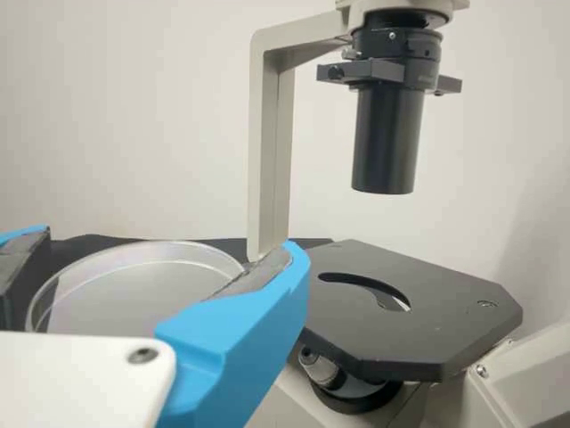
Locate the black stage with one point. Write unknown for anything that's not in the picture. Answer: <419, 331>
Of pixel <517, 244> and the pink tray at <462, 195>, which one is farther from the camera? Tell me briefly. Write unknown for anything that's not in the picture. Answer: unknown
Seen from the camera, which is farther off, pixel <328, 37> or pixel <450, 231>? Tell me briefly. Answer: It would be pixel <450, 231>.
Let me know the depth of pixel <36, 33>. (in cm) Tell me briefly. Answer: Estimated at 93.8 cm.
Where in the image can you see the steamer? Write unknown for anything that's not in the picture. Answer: unknown
